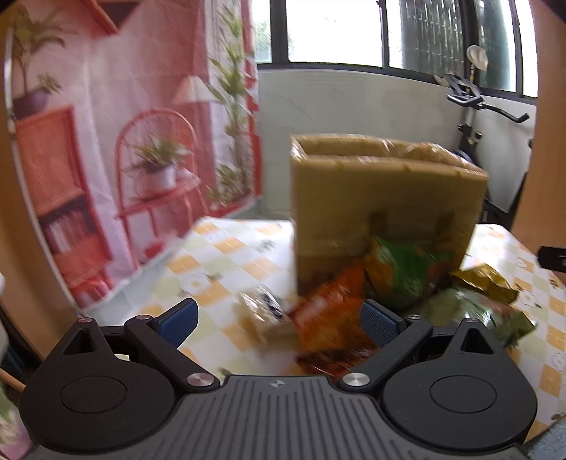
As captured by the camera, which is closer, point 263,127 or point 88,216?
point 88,216

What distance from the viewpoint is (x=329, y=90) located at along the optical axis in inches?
57.62

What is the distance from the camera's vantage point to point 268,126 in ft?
5.286

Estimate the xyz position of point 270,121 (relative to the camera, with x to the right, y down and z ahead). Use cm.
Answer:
(-6.7, -76.9, 159.5)

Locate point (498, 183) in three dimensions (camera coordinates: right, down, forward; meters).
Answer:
(1.362, -0.352, 1.196)

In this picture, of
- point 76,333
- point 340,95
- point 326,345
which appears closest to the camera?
point 76,333

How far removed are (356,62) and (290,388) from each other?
1.979m

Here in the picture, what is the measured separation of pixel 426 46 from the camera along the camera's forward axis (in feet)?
4.391

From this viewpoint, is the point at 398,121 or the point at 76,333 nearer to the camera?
the point at 76,333

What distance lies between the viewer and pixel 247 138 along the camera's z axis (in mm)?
1357

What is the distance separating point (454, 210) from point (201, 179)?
3.484 ft

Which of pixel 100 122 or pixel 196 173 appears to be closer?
pixel 100 122

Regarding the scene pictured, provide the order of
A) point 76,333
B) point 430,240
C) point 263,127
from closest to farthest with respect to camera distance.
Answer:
point 76,333, point 430,240, point 263,127

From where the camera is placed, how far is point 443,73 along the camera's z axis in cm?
141.9

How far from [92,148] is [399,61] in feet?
6.350

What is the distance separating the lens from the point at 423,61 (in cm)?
140.1

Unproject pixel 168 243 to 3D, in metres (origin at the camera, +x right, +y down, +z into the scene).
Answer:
(-0.479, 0.016, 1.050)

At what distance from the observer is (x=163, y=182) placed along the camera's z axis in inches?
37.78

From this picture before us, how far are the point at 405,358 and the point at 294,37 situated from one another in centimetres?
196.1

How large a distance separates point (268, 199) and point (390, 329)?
178.5 cm

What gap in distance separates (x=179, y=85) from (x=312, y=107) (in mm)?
925

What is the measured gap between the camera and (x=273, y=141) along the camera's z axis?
1.658 meters

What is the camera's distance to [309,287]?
37.5 centimetres
